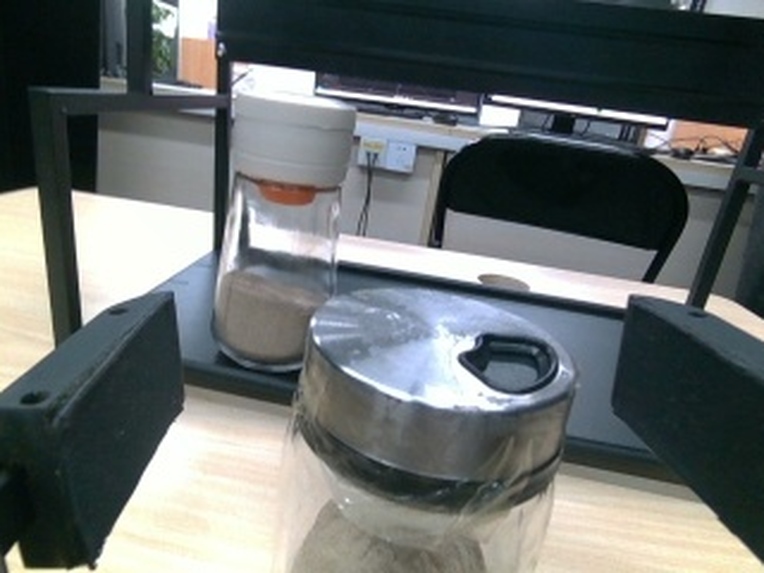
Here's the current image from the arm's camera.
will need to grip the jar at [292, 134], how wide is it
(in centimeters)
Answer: ~7.2 centimeters
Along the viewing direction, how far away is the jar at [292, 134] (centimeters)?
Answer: ~28.7 centimeters
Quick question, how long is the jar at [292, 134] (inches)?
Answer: ~6.6 inches
